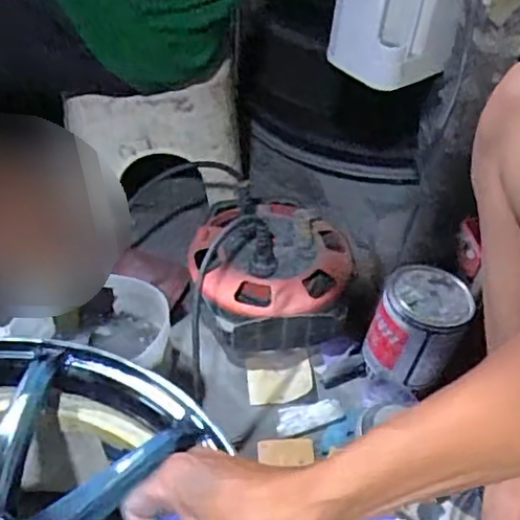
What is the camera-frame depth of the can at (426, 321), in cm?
77.4
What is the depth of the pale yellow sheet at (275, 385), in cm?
77.4
